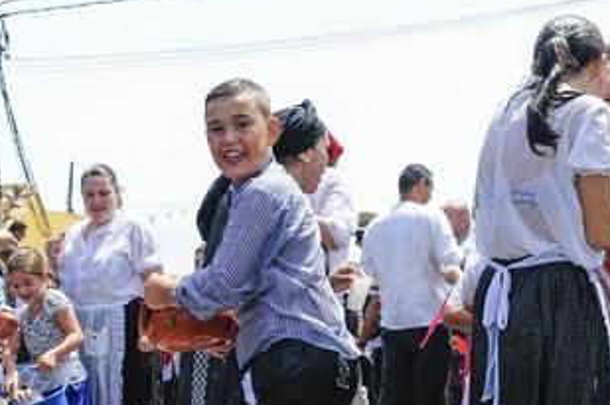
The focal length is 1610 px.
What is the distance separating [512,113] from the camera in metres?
4.72

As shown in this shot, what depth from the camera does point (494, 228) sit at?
4748 millimetres

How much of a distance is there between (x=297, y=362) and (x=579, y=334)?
0.81 metres

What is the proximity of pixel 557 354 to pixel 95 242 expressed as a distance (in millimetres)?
5338

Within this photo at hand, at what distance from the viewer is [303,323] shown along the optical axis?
480 cm

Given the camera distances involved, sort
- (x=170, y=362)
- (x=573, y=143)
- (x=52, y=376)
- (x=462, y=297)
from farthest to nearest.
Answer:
(x=170, y=362) → (x=52, y=376) → (x=462, y=297) → (x=573, y=143)

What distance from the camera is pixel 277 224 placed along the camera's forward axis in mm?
4839

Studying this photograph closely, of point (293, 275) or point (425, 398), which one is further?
point (425, 398)

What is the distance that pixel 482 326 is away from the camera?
480 cm

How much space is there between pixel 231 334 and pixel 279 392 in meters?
0.36

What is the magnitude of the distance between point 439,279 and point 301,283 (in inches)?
202

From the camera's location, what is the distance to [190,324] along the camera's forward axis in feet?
16.4

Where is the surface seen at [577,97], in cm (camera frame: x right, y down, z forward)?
(76, -29, 459)

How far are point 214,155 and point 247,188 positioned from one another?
0.16 m

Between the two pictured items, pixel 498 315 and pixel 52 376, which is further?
pixel 52 376

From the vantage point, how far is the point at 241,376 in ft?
15.8

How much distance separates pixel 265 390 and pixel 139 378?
198 inches

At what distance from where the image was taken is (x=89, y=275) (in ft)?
31.0

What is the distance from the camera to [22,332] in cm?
869

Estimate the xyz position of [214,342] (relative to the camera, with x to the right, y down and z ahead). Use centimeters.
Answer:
(-28, 44, 500)

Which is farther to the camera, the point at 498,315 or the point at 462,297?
the point at 462,297

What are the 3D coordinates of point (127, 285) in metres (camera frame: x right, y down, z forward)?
(-1.04, 0.49, 9.45)

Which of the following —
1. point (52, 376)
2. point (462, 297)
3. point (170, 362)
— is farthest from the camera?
point (170, 362)
